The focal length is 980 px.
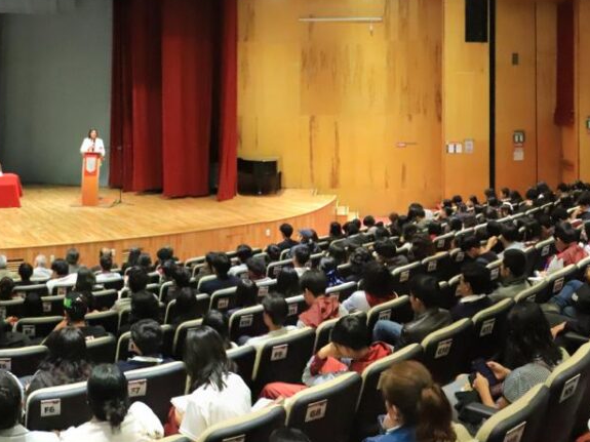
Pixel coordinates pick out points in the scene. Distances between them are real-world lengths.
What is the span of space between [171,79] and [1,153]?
208 inches

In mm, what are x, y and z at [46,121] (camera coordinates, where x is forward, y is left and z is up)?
(18943, 4870, 1952)

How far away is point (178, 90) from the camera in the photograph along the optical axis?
15774 millimetres

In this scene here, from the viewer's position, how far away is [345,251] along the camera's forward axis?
7.96m

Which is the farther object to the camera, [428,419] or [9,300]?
[9,300]

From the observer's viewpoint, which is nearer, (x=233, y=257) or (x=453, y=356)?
(x=453, y=356)

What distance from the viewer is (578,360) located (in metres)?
3.22

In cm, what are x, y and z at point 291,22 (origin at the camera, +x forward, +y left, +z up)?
(1777, 6, 362)

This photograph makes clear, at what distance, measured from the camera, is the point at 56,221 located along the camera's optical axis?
1321 centimetres

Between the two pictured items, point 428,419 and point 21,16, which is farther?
point 21,16

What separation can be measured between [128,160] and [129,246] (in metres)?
5.78

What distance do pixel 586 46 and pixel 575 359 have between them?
14535 mm

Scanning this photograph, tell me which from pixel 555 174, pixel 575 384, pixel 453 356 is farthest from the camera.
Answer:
pixel 555 174

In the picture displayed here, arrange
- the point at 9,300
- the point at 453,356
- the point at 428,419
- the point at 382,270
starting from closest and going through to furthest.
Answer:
the point at 428,419 → the point at 453,356 → the point at 382,270 → the point at 9,300

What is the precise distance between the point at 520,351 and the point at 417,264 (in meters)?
3.33

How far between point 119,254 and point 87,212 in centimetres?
284

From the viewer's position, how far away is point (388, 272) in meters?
5.70

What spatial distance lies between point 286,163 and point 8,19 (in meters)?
6.22

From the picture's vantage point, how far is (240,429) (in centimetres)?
298

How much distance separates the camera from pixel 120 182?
17.5 metres

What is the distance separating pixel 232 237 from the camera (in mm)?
13174

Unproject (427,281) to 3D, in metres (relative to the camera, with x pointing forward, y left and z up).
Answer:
(4.71, -0.63, -0.29)

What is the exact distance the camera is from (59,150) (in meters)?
18.9
